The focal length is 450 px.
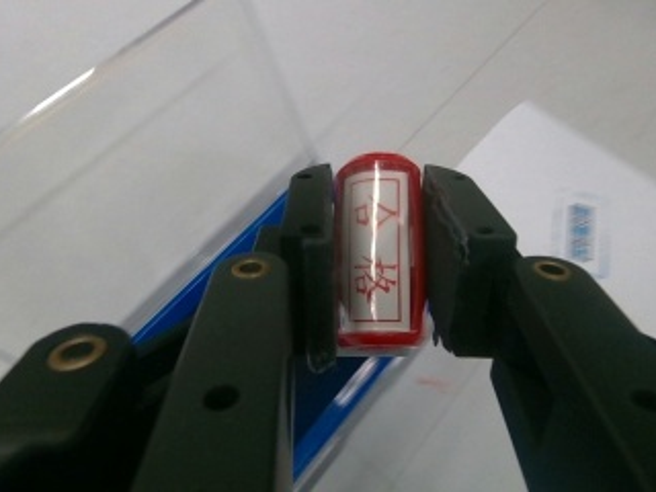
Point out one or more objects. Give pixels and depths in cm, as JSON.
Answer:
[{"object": "small red stamp", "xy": [380, 251], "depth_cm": 10.3}, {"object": "blue tray", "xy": [333, 408], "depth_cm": 16.3}]

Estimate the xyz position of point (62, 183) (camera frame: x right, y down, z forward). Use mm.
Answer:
(-130, -31, 223)

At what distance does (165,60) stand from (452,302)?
0.236 meters

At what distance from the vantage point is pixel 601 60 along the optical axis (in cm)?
25.3

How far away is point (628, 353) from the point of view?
5.9 cm

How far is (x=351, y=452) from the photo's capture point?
0.171m

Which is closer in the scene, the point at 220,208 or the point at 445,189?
the point at 445,189

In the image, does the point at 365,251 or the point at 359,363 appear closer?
the point at 365,251

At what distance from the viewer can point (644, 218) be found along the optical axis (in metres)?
0.209

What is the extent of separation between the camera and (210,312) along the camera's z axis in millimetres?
69

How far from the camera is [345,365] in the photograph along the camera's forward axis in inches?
6.68

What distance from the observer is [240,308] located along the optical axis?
0.230ft

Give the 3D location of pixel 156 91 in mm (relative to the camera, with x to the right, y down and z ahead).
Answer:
(-94, -85, 247)

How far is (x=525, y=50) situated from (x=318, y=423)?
236 mm

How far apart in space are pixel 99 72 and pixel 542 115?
0.246m

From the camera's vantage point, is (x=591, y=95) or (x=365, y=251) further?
(x=591, y=95)

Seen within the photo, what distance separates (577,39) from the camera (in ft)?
0.852

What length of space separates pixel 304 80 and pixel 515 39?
12.9 centimetres
